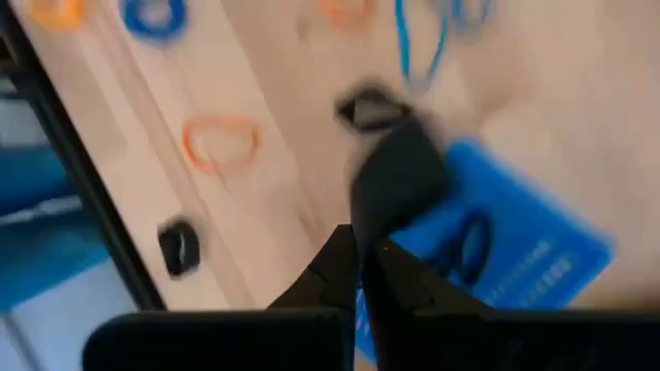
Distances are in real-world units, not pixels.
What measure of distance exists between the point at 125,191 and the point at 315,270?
1.021ft

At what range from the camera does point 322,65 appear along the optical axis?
0.855 feet

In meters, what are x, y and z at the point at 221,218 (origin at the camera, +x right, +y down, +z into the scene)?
(-0.097, 0.031, 0.302)

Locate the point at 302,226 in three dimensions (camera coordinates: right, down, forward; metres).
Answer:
(-0.022, 0.036, 0.287)

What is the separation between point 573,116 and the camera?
0.231m

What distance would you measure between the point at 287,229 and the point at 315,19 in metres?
0.171

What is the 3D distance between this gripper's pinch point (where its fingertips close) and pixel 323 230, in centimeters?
17.7

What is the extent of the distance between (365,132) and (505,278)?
153 mm

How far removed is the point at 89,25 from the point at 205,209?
194mm

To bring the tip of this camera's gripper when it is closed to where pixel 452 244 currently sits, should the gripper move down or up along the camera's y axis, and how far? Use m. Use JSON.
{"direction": "down", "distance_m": 0.028}

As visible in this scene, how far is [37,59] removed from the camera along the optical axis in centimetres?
31.3

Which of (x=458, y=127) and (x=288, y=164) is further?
(x=288, y=164)

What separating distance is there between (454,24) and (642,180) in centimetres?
16.9

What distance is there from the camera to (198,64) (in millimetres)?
281

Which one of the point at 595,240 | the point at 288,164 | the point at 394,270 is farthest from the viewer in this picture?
the point at 288,164

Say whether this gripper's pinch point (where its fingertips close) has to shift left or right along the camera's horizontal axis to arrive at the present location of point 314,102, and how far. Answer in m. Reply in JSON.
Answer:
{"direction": "left", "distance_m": 0.022}

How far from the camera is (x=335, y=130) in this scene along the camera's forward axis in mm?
268

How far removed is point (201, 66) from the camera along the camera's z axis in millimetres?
281

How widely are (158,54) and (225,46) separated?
0.208ft

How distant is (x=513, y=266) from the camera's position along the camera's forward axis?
0.249 meters

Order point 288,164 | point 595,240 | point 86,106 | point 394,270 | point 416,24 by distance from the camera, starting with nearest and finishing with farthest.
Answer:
point 394,270, point 595,240, point 416,24, point 288,164, point 86,106

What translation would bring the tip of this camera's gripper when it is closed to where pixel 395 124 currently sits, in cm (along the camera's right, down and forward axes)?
(4.1, -6.4, 14.8)

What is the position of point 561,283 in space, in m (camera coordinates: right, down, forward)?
(0.143, 0.062, 0.205)

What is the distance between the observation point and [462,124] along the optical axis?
24.7cm

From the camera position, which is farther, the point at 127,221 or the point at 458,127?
the point at 127,221

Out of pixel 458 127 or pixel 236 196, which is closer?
pixel 458 127

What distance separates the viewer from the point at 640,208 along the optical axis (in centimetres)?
23.2
